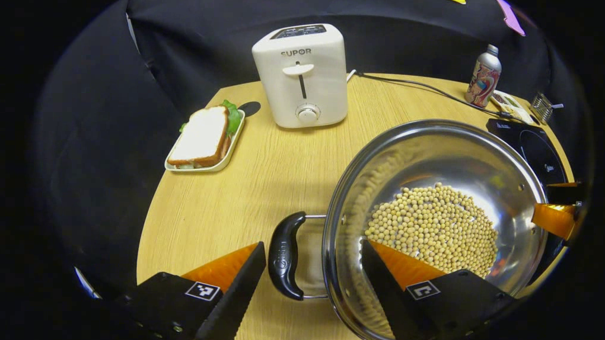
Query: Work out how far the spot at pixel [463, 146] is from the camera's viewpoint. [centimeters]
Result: 16.1 centimeters
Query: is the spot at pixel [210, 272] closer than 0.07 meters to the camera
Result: no
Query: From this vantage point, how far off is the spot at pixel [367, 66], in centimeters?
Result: 39.2 centimeters
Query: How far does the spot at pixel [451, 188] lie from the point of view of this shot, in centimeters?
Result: 18.2 centimeters
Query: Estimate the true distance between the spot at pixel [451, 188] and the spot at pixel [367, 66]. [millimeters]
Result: 390 millimeters
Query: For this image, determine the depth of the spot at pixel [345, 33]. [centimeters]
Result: 32.0 centimeters
